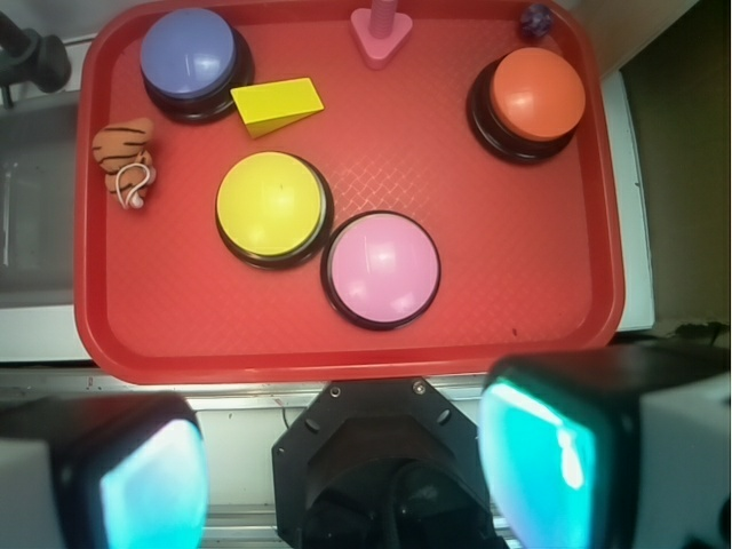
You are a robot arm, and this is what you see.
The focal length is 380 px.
Give the depth of pixel (490, 56) relative to the camera. Give it in cm. Roughly is fine. Tell me briefly.
By my estimate, pixel (490, 56) is 30 centimeters from the camera.
distance camera pixel (562, 297)
Give it in cm. Roughly is fine. Tell me briefly.
Pixel (562, 297) lies at roughly 29 centimeters from the camera.
Looking at this photo, what's the depth of pixel (450, 64) in cm? Roughly is fine. Tell me briefly.
The z-distance from the camera to pixel (450, 64) is 30 centimeters.
I'm wondering how far pixel (450, 64) is from pixel (66, 230). Give it in cm. Roughly is fine. Use a full sentence.
The real-world distance between pixel (66, 230) and pixel (450, 64) is approximately 34 centimeters.
Tell me if pixel (605, 146) is nearer to the camera than 10 centimeters.
no
